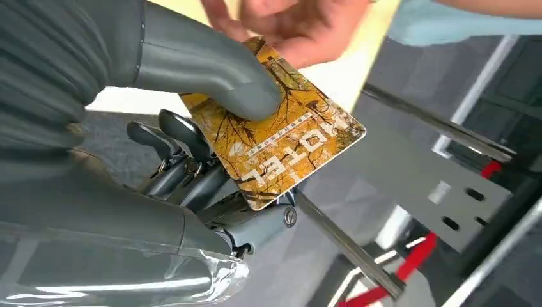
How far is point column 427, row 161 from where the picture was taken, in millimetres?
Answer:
Approximately 847mm.
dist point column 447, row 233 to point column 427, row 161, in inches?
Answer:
I get 8.6in.
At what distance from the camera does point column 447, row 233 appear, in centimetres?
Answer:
75.0cm from the camera.
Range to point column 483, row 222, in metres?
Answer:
Maybe 0.696m.
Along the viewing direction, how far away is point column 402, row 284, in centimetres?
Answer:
Roughly 106.7cm.
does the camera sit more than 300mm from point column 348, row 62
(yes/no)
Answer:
Yes.
